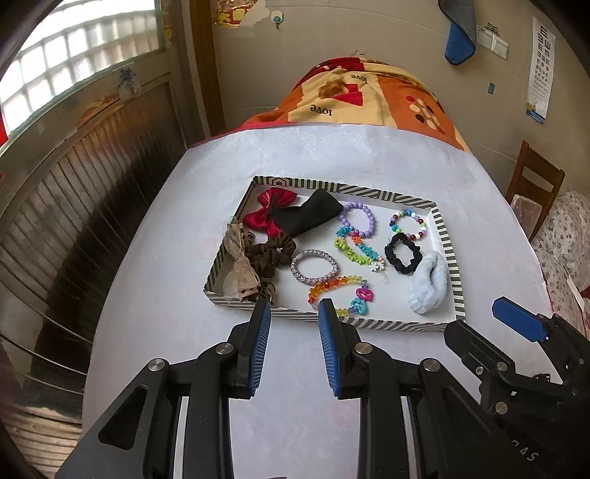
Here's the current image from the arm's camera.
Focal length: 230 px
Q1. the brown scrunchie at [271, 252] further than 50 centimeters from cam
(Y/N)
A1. N

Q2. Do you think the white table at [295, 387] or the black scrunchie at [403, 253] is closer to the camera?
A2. white table

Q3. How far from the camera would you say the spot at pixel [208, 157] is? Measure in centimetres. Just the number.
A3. 45.2

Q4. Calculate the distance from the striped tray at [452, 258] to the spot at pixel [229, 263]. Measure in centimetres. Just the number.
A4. 32.5

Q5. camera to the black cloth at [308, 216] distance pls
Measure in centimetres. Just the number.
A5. 31.8

